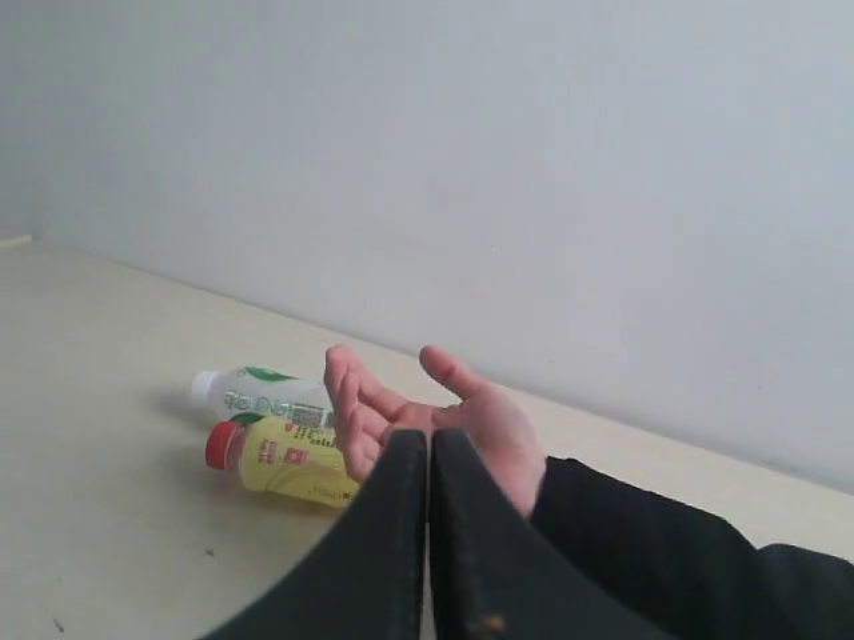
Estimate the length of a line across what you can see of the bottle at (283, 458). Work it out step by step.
Real size ≈ 5.7 cm
Edge pixels: (276, 492), (291, 421)
Size in pixels = √((291 - 276)² + (492 - 421)²) = 73 px
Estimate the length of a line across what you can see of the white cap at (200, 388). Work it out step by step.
Real size ≈ 3.5 cm
Edge pixels: (193, 405), (209, 371)
Size in pixels = √((209 - 193)² + (405 - 371)²) = 38 px
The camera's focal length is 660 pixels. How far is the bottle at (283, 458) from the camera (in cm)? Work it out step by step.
Depth = focal length · real size / size in pixels = 660 · 5.7 / 73 = 51.5 cm
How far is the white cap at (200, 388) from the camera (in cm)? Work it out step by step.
Depth = focal length · real size / size in pixels = 660 · 3.5 / 38 = 60.8 cm
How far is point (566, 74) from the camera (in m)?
0.655
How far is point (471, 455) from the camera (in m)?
0.105
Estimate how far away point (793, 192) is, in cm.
61.4
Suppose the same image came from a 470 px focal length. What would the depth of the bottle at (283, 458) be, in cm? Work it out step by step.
Depth = focal length · real size / size in pixels = 470 · 5.7 / 73 = 36.7 cm
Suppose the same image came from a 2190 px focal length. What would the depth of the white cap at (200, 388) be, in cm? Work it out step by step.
Depth = focal length · real size / size in pixels = 2190 · 3.5 / 38 = 201.7 cm
